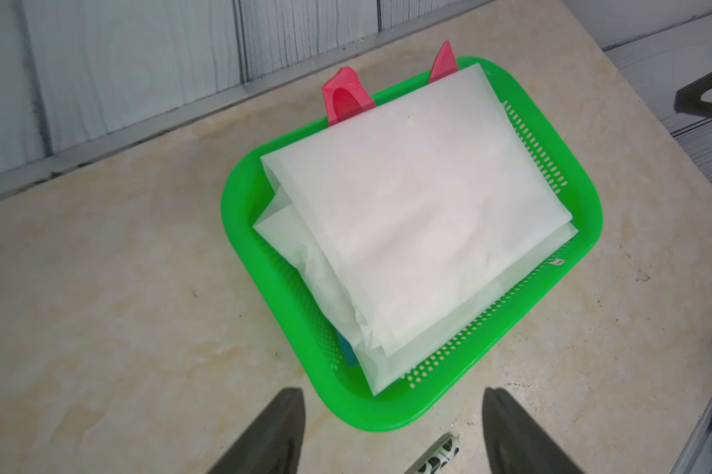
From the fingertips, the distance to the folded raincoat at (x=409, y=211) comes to eighteen centimetres.
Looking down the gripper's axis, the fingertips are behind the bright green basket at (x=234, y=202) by seventeen centimetres.
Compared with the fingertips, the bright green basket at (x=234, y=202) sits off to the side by thirteen centimetres to the left.
